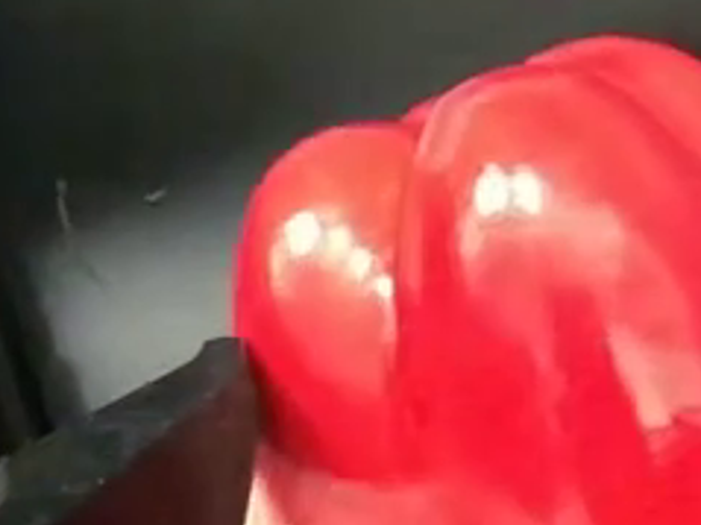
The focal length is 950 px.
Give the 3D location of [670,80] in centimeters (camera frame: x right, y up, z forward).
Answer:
(3.7, 2.1, 10.5)

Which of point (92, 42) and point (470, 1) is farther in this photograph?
point (92, 42)

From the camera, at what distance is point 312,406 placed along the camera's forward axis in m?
0.106

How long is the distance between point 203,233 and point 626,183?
11.4 cm

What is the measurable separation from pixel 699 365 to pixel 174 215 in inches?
4.95

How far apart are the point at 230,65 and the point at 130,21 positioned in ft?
0.077

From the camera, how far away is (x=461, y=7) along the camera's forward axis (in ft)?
0.514

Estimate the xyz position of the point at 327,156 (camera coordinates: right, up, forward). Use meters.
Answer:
(-0.002, 0.012, 0.108)

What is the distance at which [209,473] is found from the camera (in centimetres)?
9.4

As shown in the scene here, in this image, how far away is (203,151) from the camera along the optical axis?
0.187 meters

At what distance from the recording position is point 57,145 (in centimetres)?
20.3

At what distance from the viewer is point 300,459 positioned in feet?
0.360

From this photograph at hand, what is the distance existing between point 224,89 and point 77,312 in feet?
0.203

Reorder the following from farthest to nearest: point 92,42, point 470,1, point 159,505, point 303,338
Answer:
point 92,42
point 470,1
point 303,338
point 159,505

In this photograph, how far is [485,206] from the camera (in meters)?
0.094

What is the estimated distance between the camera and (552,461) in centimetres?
9.5

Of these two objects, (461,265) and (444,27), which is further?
(444,27)

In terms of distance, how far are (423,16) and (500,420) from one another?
0.086 meters

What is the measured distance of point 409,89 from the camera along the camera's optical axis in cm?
16.4

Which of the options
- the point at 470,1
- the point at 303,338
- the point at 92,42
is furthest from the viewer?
the point at 92,42

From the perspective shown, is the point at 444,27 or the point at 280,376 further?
the point at 444,27

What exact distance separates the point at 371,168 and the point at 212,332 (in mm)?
98

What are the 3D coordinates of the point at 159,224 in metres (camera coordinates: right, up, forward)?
(-0.037, 0.008, 0.196)
